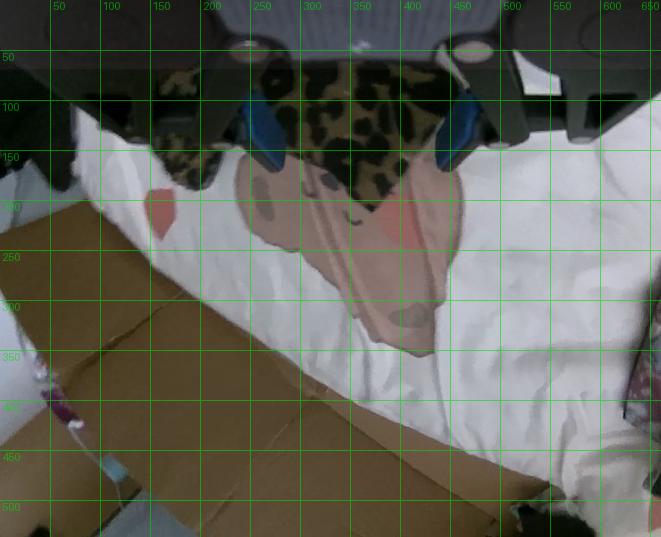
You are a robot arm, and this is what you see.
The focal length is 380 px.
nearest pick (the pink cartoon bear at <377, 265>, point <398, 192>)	Point <398, 192>.
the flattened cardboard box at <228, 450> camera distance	14 inches.
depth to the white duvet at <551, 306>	8 inches.
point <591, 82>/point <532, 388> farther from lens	Point <532, 388>.
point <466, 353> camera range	10 inches.
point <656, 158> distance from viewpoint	5 inches.
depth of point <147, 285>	17 inches.
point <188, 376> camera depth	16 inches.
